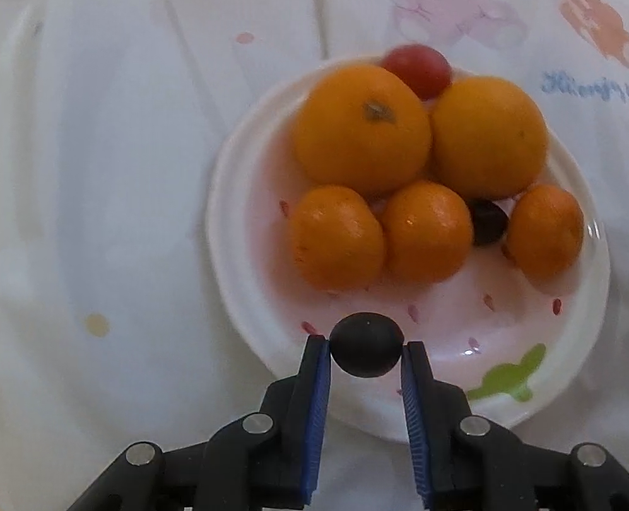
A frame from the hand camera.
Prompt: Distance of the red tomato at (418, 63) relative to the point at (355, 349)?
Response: About 140 millimetres

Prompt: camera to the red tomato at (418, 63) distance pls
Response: About 170 millimetres

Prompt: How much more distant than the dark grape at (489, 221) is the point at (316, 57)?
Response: About 34 millimetres

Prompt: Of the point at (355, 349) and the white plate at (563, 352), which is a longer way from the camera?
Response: The white plate at (563, 352)

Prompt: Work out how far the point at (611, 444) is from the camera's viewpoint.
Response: About 147 millimetres

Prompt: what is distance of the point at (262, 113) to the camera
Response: About 174 millimetres

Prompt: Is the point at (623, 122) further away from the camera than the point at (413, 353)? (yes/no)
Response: Yes

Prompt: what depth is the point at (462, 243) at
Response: About 152 millimetres

